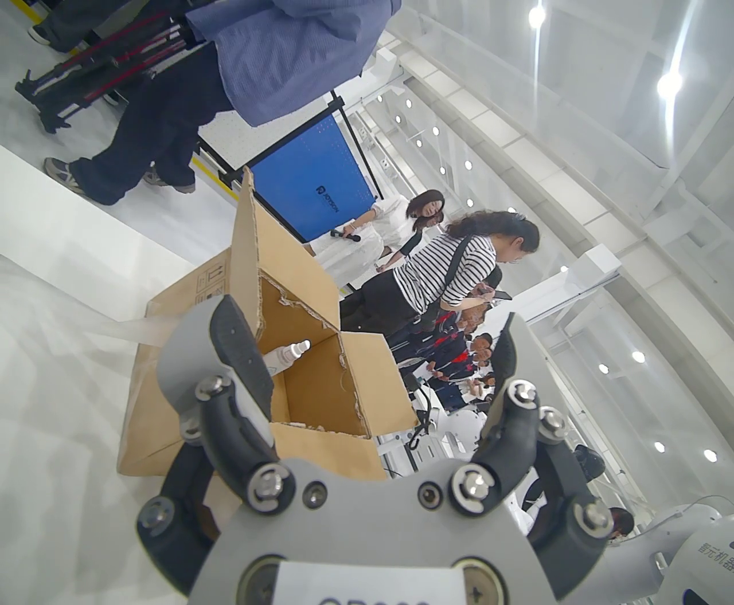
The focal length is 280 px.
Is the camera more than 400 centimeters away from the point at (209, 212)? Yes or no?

No.

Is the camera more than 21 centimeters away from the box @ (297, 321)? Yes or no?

Yes.

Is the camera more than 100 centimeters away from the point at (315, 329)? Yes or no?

No.

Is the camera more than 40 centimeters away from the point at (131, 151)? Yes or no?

Yes.

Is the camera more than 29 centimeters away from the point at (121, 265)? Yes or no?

Yes.

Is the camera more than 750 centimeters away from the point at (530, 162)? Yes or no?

No.

